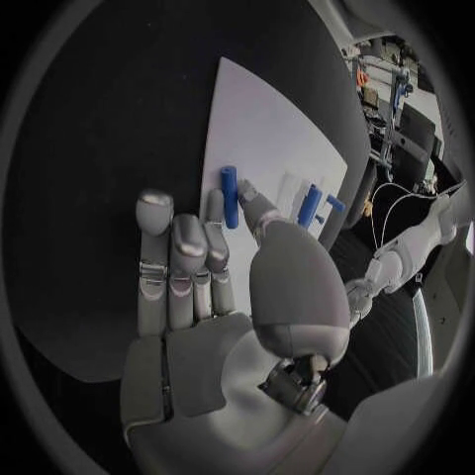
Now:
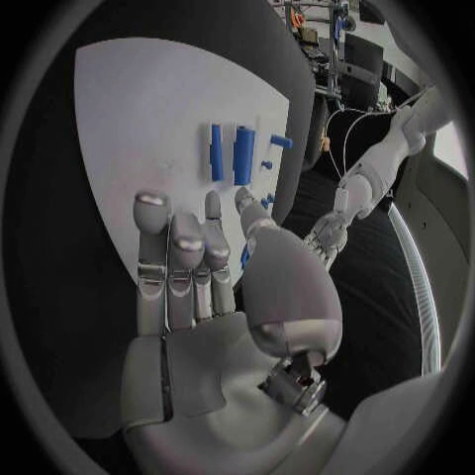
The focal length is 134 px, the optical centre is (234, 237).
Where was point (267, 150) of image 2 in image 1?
[322, 207]
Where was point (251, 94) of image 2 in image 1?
[323, 157]
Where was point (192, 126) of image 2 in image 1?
[280, 171]
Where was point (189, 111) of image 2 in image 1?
[282, 159]
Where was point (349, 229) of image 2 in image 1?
[375, 300]
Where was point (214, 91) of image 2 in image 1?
[300, 149]
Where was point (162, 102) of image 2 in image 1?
[268, 145]
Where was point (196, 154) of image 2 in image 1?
[276, 194]
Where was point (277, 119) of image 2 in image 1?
[333, 179]
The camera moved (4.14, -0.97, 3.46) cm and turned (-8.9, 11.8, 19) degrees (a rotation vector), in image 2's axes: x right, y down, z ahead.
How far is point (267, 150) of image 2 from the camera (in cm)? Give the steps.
Same point in image 1: (322, 207)
Lens distortion: too large to triangulate
Depth by eye ≈ 24.2 cm
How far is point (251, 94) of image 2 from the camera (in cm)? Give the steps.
Same point in image 1: (323, 157)
Lens distortion: too large to triangulate
Depth by eye ≈ 15.5 cm
